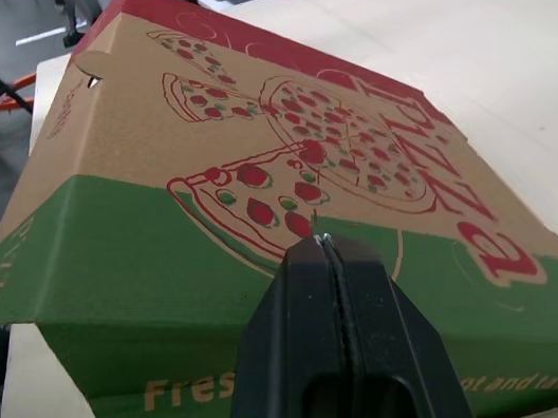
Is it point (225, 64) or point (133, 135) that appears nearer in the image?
point (133, 135)

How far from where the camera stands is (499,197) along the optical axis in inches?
8.31

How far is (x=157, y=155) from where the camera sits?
118 mm

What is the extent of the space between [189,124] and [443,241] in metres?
0.10

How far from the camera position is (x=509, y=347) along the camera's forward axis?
129mm

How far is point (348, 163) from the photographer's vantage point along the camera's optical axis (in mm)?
165

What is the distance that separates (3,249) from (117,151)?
0.121 ft

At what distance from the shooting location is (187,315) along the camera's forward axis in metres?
0.08

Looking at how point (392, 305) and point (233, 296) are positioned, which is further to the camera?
point (233, 296)

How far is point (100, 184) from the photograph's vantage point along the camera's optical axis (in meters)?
0.10

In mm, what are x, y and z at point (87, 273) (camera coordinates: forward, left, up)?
(81, 37, -13)

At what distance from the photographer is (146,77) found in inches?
5.82

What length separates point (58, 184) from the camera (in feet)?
0.34

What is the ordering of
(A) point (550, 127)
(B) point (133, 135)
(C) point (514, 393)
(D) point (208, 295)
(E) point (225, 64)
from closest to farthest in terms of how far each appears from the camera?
(D) point (208, 295), (B) point (133, 135), (C) point (514, 393), (E) point (225, 64), (A) point (550, 127)

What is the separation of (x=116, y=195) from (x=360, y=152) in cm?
11.0

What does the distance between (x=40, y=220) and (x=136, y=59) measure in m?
0.08

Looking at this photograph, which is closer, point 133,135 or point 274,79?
point 133,135

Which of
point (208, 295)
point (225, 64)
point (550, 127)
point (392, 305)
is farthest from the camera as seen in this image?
point (550, 127)

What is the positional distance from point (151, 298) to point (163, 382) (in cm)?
2.0

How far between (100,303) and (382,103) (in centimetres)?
20.8

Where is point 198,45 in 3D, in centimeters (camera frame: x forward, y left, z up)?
(19.1, 3.7, 7.5)

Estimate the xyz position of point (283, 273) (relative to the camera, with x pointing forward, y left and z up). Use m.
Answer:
(0.081, -0.001, -0.013)

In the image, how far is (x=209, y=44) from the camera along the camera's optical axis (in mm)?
198
